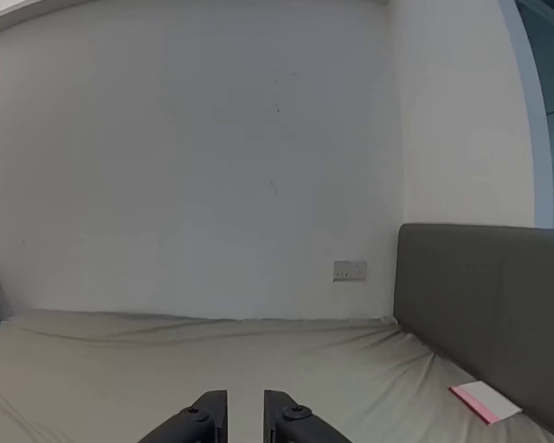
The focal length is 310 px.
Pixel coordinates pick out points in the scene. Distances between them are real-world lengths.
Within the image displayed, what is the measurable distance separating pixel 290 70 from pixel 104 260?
4.413ft

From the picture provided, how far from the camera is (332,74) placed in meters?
1.528

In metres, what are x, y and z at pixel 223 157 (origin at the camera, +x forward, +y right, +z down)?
(1.459, -0.252, -0.308)

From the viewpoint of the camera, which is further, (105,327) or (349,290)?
(349,290)

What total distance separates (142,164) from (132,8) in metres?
0.990

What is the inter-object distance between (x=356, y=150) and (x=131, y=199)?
1141 millimetres

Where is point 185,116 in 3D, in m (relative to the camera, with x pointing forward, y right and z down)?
(1.440, -0.437, -0.528)

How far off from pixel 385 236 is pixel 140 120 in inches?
53.66

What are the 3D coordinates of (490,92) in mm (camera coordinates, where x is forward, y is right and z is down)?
(900, 763, -483)

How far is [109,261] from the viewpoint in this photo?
4.535ft

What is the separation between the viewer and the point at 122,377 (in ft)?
2.562

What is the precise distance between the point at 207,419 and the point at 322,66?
171.5 cm

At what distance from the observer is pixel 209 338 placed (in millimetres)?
1170

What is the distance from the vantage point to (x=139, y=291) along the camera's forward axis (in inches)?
55.01

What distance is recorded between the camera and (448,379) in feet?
2.761

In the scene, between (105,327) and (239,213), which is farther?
(239,213)

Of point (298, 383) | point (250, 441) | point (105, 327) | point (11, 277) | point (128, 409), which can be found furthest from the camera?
point (11, 277)

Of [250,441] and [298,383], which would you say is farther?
[298,383]

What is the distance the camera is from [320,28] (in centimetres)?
152.8

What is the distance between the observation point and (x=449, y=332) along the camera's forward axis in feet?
3.344

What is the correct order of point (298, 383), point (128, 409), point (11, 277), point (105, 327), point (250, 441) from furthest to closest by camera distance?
point (11, 277)
point (105, 327)
point (298, 383)
point (128, 409)
point (250, 441)

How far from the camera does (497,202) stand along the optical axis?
89.7cm

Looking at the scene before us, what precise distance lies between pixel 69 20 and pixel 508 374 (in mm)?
2645
